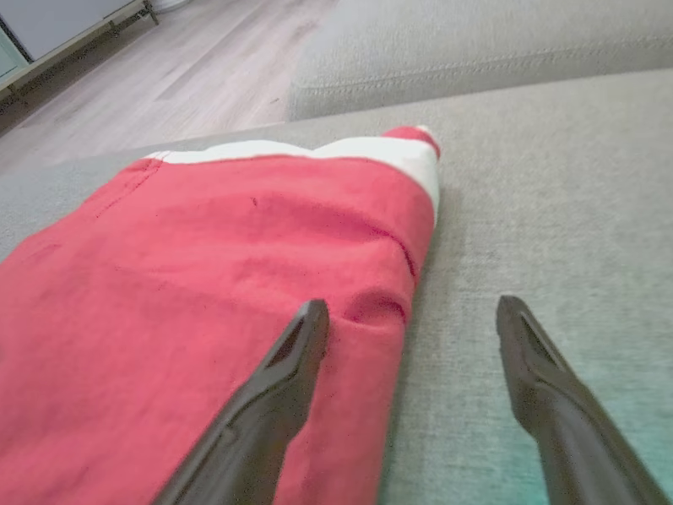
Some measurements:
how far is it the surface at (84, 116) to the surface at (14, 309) They're about 194.6 centimeters apart.
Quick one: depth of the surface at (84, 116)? Depth: 180.2 centimeters.
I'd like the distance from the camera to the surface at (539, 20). It's about 38.0 centimeters away.
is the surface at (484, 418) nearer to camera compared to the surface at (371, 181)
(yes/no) yes
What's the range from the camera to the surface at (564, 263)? I'd say 13.6 centimeters.
